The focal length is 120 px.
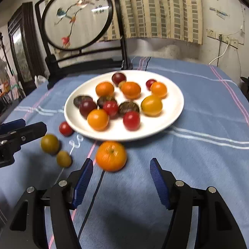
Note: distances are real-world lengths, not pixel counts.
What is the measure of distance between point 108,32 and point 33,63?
1.06 meters

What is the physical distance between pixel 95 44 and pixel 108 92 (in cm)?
97.9

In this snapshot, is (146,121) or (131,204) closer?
(131,204)

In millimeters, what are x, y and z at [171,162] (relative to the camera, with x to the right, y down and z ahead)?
(69, 55, 157)

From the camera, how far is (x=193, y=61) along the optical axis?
812mm

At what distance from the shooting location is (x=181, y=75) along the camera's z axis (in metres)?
0.36

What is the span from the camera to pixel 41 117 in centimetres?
27.9

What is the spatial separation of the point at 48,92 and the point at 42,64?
1344mm

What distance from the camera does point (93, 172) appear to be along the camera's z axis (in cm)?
16.0

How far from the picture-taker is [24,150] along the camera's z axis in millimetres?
199

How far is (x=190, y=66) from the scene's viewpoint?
0.43m

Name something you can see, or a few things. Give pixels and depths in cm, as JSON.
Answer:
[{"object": "round orange mandarin", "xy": [111, 155], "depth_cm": 14.6}, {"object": "white round ceramic plate", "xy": [175, 113], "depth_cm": 19.3}]

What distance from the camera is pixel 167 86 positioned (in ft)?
0.88

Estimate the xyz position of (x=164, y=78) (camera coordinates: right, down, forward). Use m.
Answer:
(0.103, -0.121, 0.280)

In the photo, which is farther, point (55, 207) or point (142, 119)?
point (142, 119)

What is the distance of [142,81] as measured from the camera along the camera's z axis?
1.034 ft

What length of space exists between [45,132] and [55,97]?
28.3 cm
